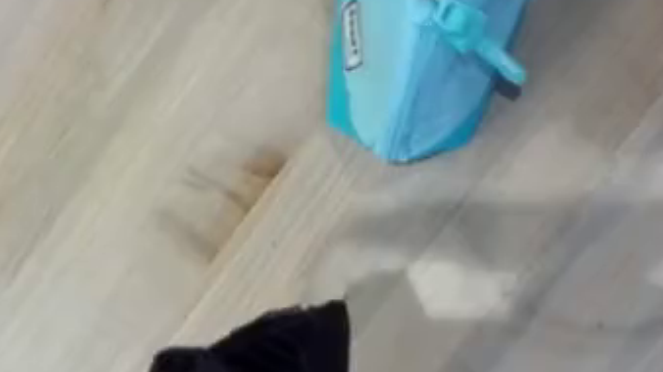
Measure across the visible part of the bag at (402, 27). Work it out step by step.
True span ~ 8.7 cm
Edges: (336, 21), (512, 38)
Span in the image = sqrt((512 - 336)**2 + (38 - 21)**2) = 177 px
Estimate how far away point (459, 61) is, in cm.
32.0
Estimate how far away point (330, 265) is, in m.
0.395
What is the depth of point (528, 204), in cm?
37.8
